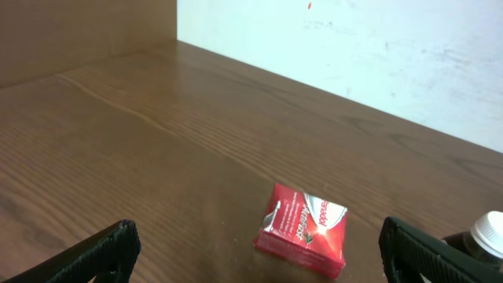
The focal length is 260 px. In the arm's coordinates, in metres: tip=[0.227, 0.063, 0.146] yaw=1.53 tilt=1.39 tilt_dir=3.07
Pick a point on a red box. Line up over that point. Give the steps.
Red box: at (302, 230)
Spot straight below the gripper: below the picture
Error right in the picture: about 0.072 m
Error up in the picture: about 0.092 m
Picture right, in the arm's axes = (cos(yaw), sin(yaw)) = (cos(1.53), sin(1.53)) = (0.041, 0.999)
Picture up, in the arm's axes = (-sin(yaw), cos(yaw)) = (-0.999, 0.041)
Move = error right * picture right + error up * picture up = 0.072 * (0.041, 0.999) + 0.092 * (-0.999, 0.041) = (-0.089, 0.076) m
Target = tip + move = (0.227, 0.063) + (-0.089, 0.076) = (0.138, 0.139) m
Length of the move = sqrt((-0.089)^2 + 0.076^2) = 0.117 m
Lined up to begin with (within 0.02 m)? 0.117 >= 0.02, so no
